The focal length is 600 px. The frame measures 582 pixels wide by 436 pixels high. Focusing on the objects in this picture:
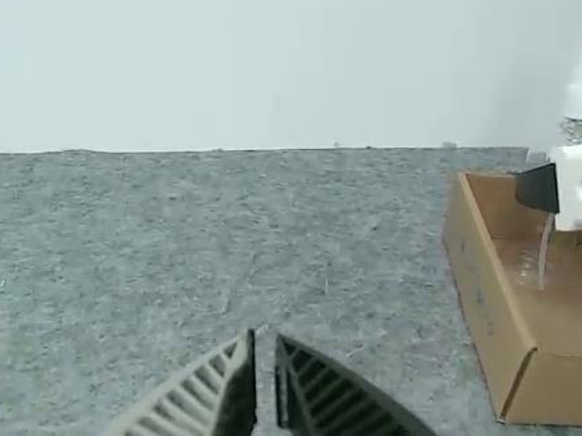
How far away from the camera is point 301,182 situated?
1.551 feet

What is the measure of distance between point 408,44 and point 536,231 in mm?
179

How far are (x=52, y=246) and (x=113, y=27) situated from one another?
0.167m

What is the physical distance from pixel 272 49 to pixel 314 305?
216 mm

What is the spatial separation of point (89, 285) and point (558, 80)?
1.341ft

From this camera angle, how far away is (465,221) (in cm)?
36.4

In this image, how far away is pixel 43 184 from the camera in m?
0.455

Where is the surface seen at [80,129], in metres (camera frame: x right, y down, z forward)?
(-0.166, -0.070, 0.489)

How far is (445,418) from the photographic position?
0.290 meters

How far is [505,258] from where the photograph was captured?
398 mm

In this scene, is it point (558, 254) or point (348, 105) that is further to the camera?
point (348, 105)

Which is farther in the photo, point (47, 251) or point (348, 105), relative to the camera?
point (348, 105)

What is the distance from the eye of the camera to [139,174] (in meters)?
0.472

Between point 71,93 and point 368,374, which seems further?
point 71,93

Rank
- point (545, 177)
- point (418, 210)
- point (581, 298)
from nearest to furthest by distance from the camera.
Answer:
point (545, 177) < point (581, 298) < point (418, 210)

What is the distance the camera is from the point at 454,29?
0.475 m

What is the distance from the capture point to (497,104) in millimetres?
516

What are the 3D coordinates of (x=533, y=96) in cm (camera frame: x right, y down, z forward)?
(20.9, -10.5, 51.5)

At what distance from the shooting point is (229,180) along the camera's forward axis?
472 mm

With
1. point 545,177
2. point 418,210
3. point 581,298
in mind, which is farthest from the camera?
point 418,210

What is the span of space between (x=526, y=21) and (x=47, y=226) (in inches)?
15.39

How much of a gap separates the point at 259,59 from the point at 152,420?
407 mm

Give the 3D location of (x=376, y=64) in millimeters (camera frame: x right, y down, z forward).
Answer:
(68, -123, 484)
